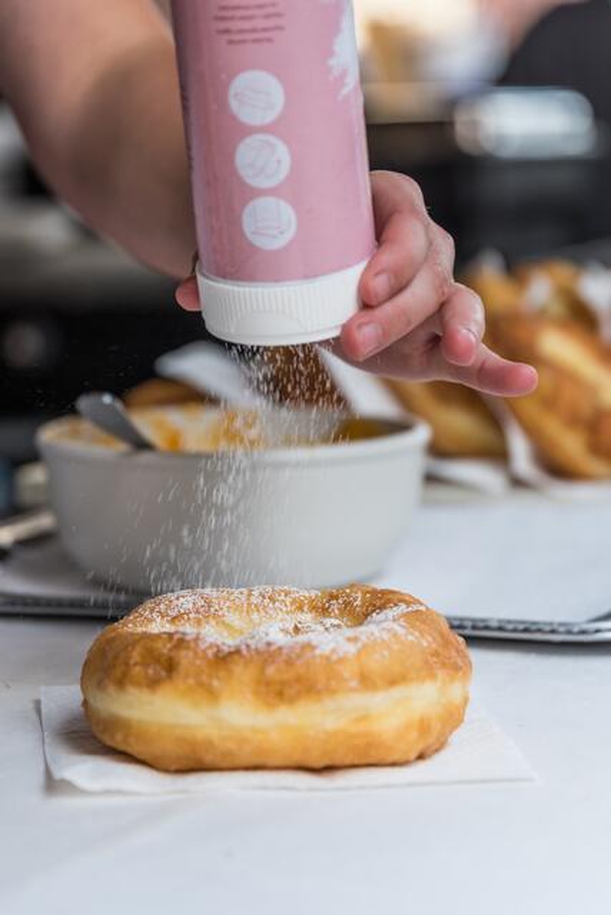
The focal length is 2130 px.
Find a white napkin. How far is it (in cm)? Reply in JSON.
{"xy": [135, 777], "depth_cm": 61.8}
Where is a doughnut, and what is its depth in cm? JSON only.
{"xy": [276, 681], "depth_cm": 60.8}
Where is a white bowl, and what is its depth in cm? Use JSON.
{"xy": [236, 511], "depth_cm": 78.7}
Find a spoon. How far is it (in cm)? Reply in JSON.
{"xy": [112, 419], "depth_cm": 80.6}
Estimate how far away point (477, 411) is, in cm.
106.4
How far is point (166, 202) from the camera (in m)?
0.810
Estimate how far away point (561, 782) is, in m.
0.619
